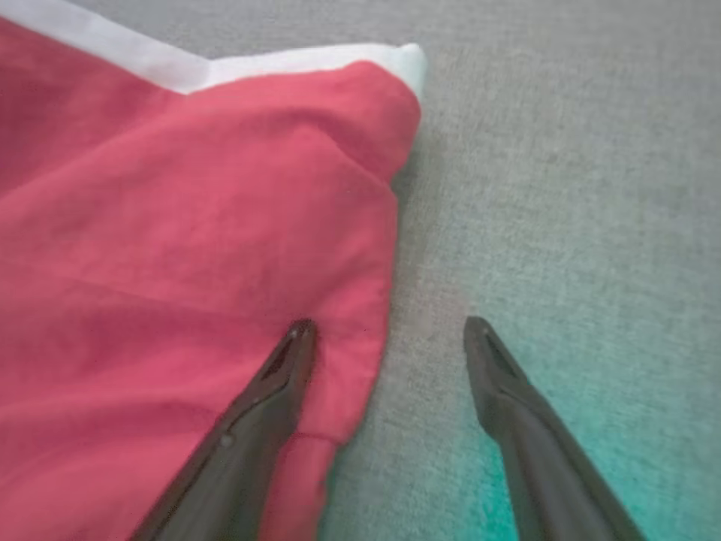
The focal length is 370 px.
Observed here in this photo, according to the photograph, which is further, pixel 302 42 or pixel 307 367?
pixel 302 42

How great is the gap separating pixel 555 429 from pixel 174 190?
10.2cm

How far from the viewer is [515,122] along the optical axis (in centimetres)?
12.4

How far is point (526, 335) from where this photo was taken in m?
0.098

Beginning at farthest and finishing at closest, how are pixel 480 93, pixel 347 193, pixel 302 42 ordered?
pixel 302 42 → pixel 480 93 → pixel 347 193

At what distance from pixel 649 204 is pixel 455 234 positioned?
0.057m

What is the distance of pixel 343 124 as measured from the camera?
9.3cm

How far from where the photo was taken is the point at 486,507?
8.6cm

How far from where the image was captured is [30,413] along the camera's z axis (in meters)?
0.091

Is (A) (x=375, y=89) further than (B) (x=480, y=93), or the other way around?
(B) (x=480, y=93)

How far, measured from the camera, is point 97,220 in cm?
10.0

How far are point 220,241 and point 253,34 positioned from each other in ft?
0.410

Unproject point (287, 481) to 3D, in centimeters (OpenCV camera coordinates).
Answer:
(-1.7, 5.0, 8.4)

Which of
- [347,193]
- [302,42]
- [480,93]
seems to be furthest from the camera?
[302,42]

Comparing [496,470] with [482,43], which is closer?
[496,470]

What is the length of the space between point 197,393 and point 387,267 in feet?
0.189

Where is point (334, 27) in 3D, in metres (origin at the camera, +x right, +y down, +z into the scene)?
(-0.011, -0.102, 0.163)

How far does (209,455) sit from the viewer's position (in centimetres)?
6.5

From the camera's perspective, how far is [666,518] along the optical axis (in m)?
0.076

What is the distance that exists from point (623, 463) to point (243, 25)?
0.217 m

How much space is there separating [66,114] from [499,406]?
0.445ft

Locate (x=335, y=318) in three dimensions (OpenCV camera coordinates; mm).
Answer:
(-7, 13, 99)

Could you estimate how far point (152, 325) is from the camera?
0.095m
